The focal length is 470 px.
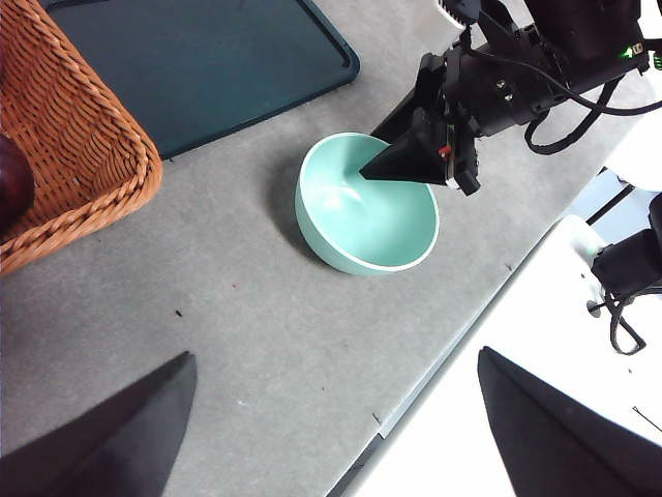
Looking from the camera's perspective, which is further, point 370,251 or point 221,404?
point 370,251

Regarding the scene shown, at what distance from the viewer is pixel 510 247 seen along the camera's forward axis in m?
0.488

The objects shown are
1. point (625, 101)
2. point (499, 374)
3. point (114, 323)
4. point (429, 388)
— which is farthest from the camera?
point (625, 101)

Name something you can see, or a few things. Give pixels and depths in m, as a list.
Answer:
- dark flat tray (207,62): 0.413 m

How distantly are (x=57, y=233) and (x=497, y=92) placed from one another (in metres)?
0.278

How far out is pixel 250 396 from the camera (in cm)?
31.4

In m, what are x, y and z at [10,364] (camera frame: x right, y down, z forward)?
(-0.184, 0.065, 0.265)

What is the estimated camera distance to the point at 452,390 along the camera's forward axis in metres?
0.385

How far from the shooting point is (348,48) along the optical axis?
497 millimetres

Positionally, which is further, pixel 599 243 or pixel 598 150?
pixel 598 150

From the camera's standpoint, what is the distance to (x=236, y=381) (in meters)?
0.314

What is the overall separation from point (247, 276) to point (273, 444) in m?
0.117

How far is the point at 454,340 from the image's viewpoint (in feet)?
1.337

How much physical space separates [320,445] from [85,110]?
0.868 feet

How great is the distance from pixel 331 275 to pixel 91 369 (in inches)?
7.09

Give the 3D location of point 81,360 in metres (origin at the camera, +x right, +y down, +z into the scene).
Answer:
(-0.153, 0.066, 0.280)

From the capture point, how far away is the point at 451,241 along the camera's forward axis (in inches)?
17.96

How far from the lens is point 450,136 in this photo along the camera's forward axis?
1.121 ft
